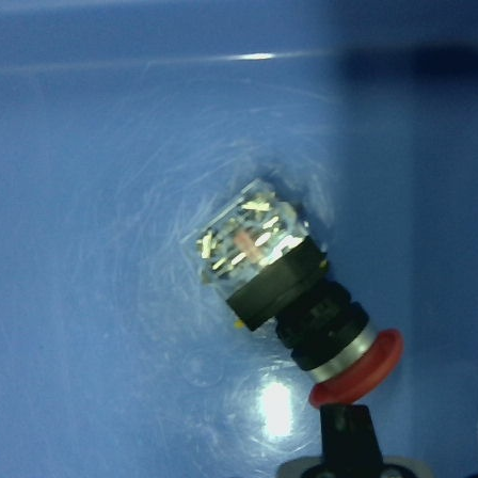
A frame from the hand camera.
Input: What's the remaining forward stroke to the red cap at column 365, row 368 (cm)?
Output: About 0.8cm, forward only.
